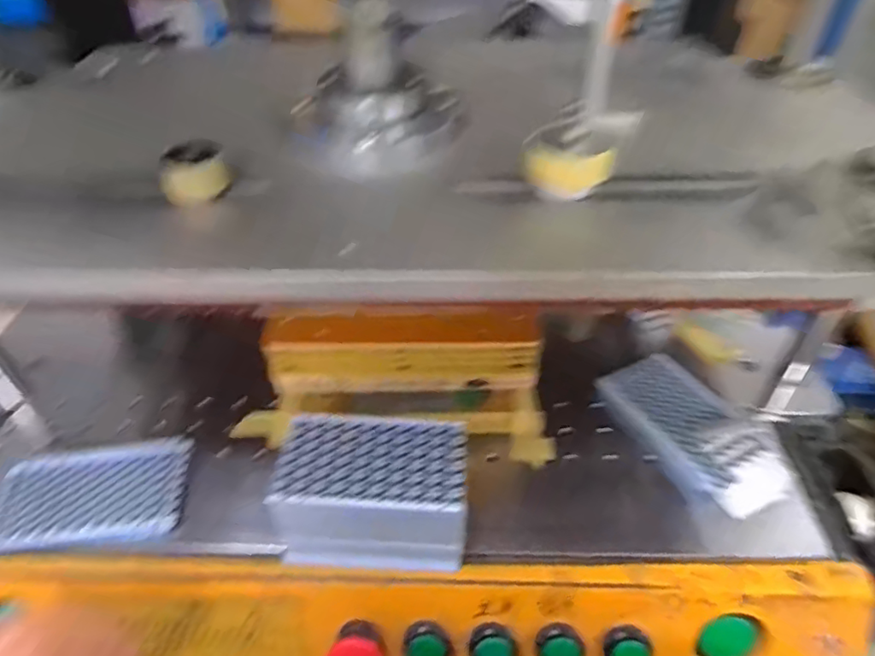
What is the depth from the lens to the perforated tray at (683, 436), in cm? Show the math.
Edges: (602, 376), (786, 499)
Real span across the line of sight ~ 17.1 cm
Span in pixels = sqrt((786 - 602)**2 + (499 - 376)**2) = 221 px
Focal length ~ 580 px
Depth = focal length * real span / span in pixels = 580 * 17.1 / 221 = 44.9 cm
